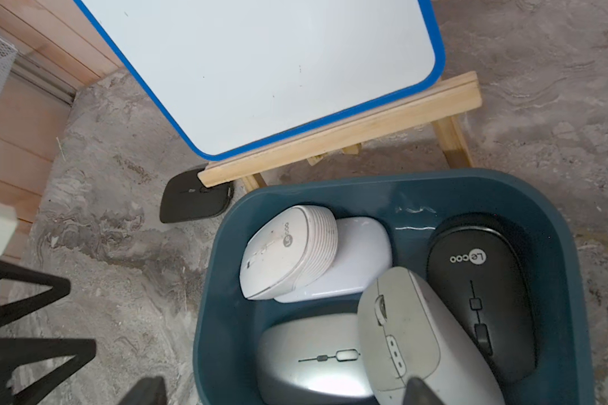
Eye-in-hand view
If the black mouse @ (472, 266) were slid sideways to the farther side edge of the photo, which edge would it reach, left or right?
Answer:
left
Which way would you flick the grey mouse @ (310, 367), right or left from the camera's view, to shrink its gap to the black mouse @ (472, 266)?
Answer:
right
